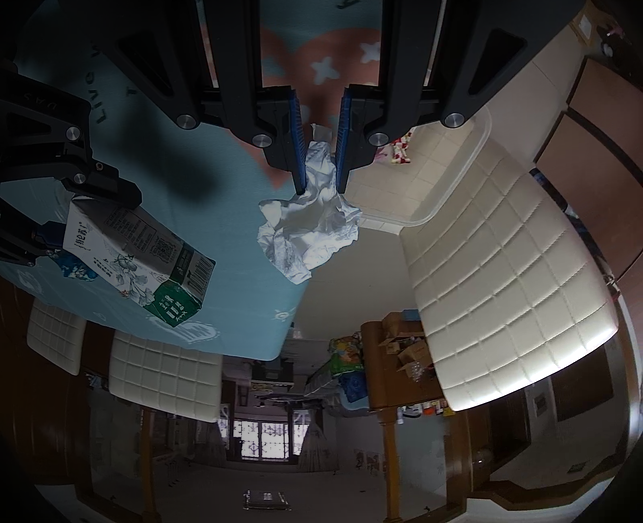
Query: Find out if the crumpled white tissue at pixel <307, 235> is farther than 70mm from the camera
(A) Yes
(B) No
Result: A
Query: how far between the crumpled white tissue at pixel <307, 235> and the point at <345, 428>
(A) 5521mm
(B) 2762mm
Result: A
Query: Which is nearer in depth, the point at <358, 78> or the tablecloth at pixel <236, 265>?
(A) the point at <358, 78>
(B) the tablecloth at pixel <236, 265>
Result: A
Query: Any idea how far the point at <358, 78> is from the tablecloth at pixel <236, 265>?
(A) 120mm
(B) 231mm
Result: B
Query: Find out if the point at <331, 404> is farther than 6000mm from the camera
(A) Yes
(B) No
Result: B
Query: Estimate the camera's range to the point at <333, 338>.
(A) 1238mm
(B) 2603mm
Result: B
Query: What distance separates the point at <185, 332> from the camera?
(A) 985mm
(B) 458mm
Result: B
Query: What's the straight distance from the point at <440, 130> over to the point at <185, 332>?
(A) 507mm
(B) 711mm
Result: B
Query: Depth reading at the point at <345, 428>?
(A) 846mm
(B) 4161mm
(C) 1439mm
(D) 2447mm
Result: B
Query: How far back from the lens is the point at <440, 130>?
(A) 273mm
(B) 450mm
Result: B
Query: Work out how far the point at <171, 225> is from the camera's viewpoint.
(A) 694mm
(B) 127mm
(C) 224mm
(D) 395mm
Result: C
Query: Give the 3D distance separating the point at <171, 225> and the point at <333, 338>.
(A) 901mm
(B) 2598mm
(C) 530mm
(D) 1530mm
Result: B
